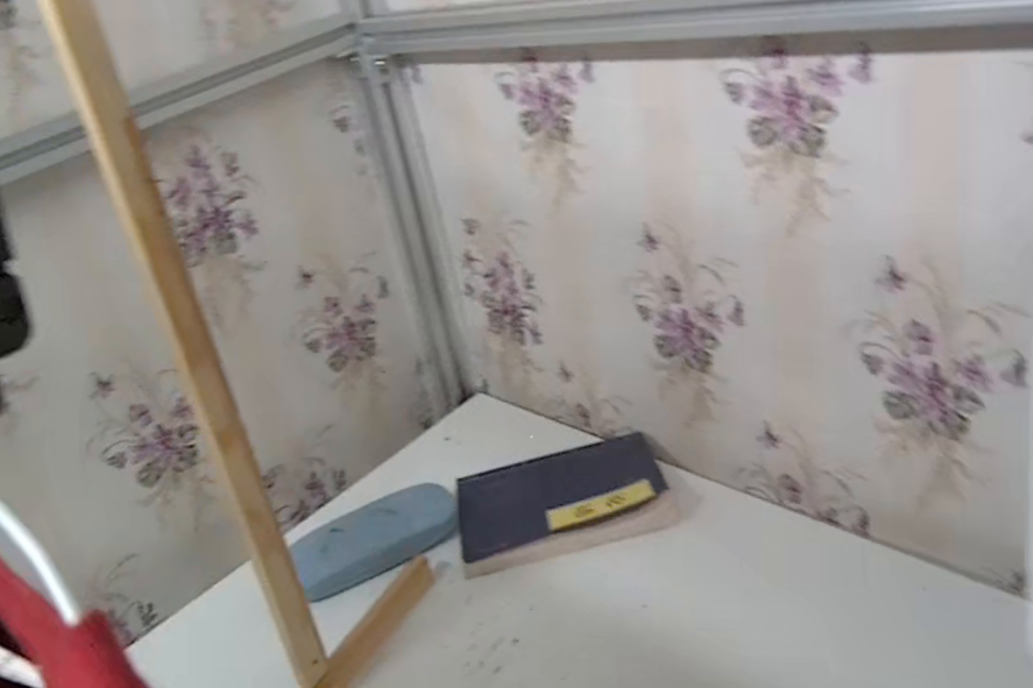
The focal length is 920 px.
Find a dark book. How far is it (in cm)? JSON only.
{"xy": [582, 497], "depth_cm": 80.2}
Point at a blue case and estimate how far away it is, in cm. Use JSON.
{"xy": [401, 525], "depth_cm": 80.7}
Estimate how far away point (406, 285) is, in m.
1.017
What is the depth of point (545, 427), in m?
0.934
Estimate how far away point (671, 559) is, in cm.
73.2
